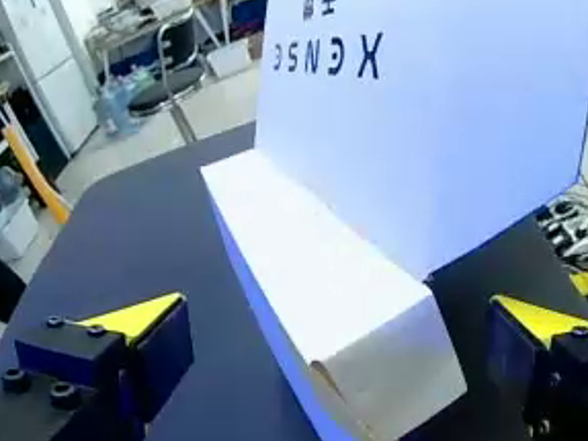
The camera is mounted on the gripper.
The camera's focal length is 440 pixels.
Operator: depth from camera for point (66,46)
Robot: 396.5cm
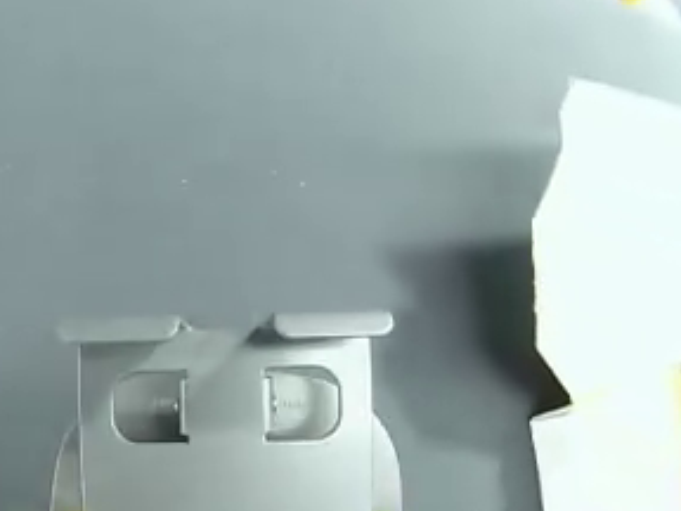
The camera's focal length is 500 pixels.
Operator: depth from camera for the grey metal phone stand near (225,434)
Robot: 8.9cm
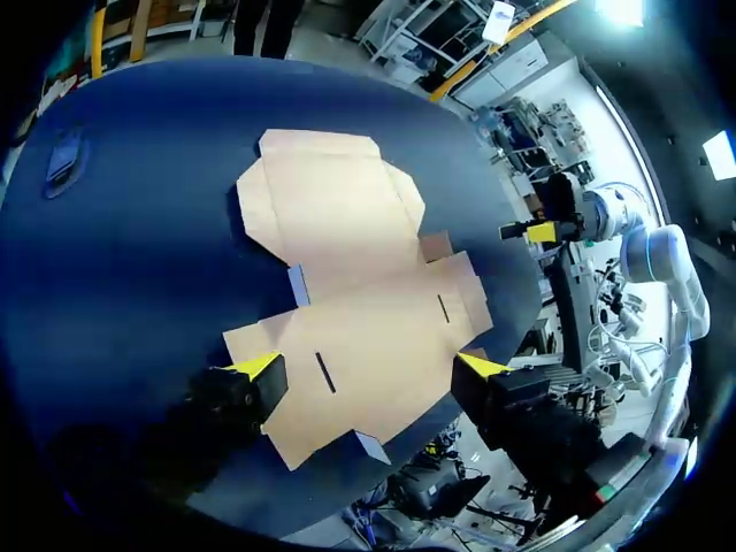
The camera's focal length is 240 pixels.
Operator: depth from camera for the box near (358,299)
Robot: 25.9cm
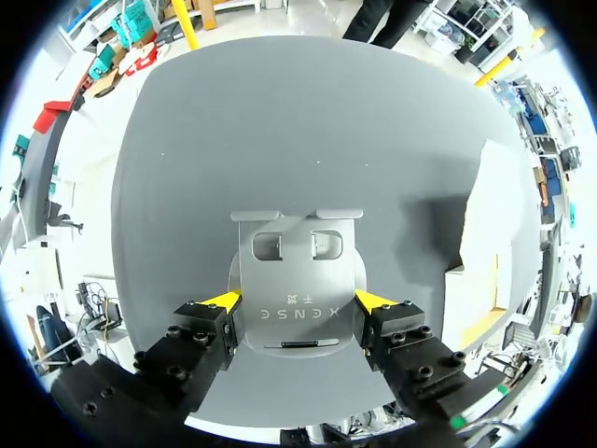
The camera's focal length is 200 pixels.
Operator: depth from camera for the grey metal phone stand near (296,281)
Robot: 9.5cm
